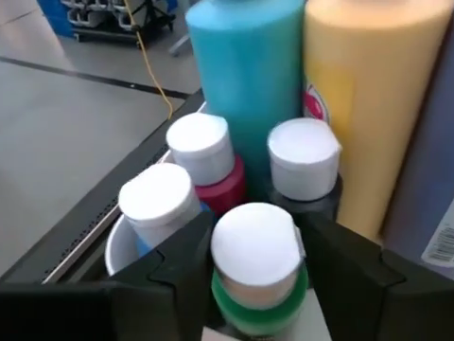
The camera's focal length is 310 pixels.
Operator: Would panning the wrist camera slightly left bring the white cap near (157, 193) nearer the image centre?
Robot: Yes
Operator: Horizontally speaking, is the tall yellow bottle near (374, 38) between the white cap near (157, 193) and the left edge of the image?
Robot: No
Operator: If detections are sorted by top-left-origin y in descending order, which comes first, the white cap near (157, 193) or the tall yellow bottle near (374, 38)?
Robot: The white cap
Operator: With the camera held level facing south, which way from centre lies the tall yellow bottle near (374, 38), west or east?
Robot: West
